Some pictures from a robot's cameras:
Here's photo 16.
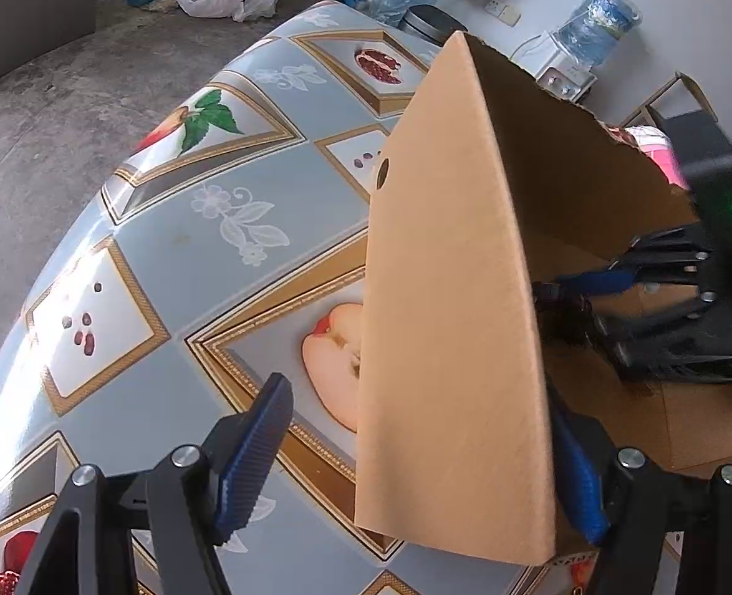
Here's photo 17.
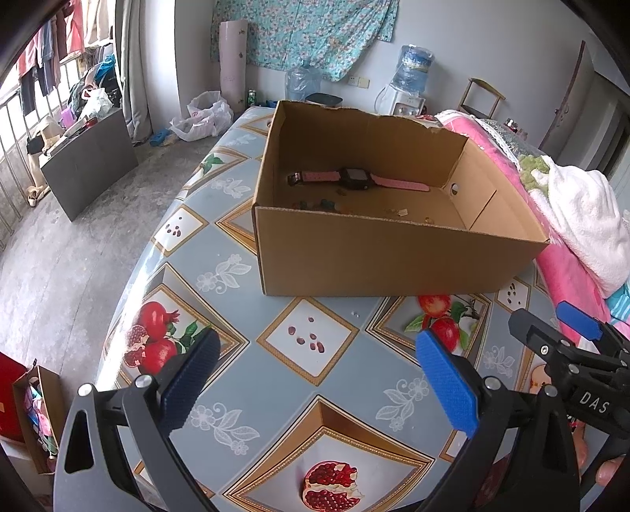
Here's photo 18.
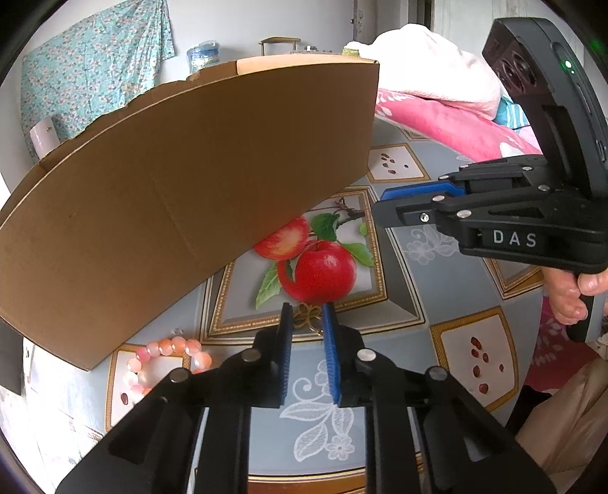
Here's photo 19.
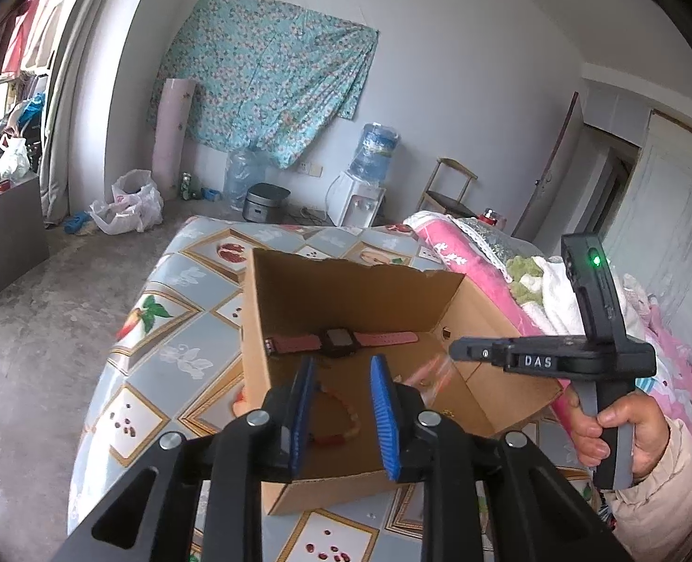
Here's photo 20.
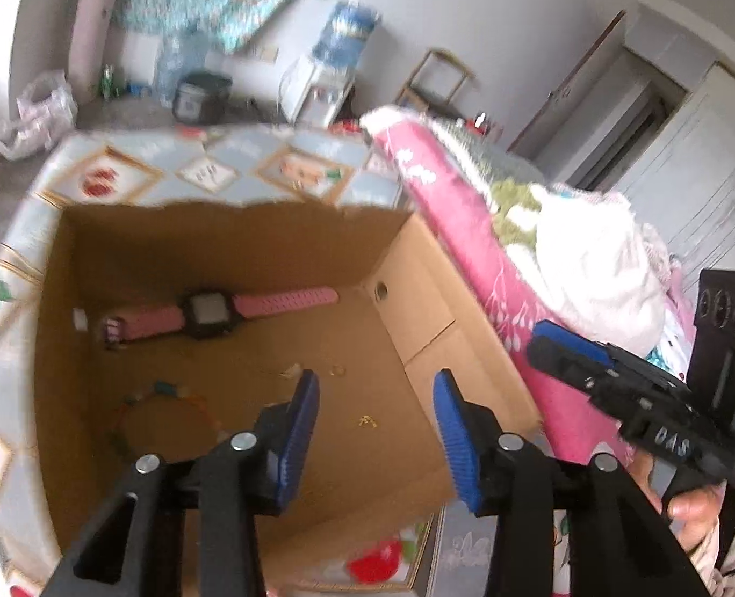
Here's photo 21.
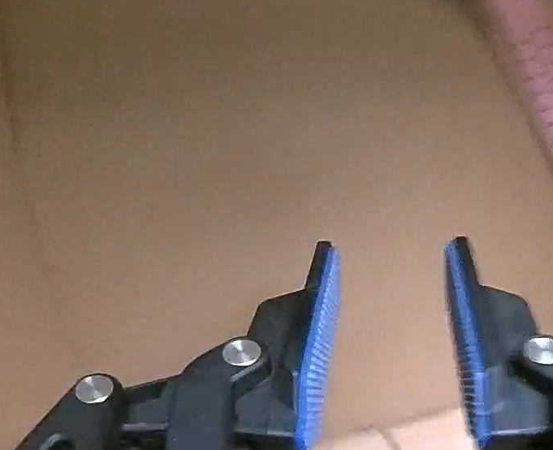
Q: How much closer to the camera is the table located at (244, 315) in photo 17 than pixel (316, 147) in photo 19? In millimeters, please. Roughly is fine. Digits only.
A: 1594
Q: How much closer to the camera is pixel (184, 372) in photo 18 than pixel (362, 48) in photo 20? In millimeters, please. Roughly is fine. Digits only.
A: 1305
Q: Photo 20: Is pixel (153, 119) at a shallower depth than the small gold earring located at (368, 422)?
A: Nope.
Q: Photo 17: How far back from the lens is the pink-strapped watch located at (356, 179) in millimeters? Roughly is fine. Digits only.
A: 325
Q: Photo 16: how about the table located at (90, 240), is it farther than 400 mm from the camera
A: Nope.
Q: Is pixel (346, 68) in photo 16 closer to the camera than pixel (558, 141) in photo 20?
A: Yep.
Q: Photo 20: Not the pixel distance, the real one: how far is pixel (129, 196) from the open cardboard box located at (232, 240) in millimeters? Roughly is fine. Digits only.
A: 196
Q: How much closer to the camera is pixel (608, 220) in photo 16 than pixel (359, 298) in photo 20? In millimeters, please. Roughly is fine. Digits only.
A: 100
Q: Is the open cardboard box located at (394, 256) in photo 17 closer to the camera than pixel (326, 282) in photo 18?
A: Nope.
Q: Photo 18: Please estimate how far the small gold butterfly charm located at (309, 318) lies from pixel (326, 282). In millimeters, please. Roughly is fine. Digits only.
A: 26
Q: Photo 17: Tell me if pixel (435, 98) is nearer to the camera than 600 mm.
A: Nope.
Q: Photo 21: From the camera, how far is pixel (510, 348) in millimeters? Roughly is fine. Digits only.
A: 71
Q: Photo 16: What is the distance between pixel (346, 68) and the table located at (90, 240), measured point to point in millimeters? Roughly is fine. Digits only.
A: 255
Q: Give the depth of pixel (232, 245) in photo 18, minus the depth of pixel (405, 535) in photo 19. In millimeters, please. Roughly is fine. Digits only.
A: -31
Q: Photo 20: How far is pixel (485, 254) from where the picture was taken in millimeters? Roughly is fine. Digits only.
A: 501
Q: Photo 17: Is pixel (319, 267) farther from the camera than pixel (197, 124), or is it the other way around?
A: pixel (197, 124)
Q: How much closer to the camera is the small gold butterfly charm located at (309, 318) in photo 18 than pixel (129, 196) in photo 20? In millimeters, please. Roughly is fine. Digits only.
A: 165
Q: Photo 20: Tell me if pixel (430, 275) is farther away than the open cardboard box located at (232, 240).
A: Yep.
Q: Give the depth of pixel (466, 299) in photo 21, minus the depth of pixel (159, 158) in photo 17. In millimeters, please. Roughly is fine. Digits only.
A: -1027
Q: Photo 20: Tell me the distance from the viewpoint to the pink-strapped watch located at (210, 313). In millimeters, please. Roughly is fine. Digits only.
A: 250
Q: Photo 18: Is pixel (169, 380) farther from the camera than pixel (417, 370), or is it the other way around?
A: pixel (417, 370)
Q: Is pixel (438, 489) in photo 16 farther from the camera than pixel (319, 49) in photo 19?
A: Nope.
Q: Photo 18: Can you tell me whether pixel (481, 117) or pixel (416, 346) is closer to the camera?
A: pixel (416, 346)
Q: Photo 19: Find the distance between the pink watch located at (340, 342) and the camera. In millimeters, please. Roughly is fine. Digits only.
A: 337
